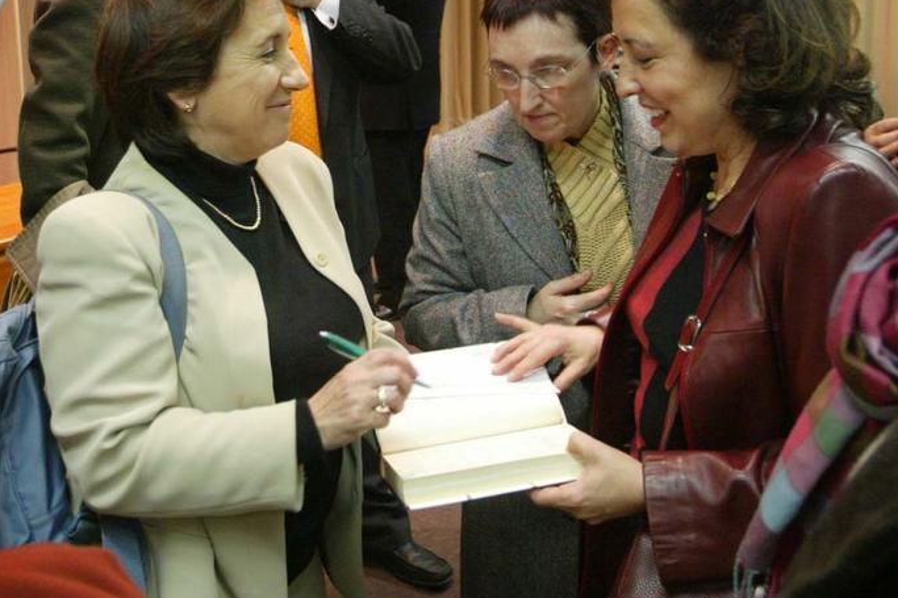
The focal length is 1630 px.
The blue shoulder bag lies at roughly 6.4 ft from the camera.
The distance between the lens and the open book @ 475,433 is 6.3 ft.
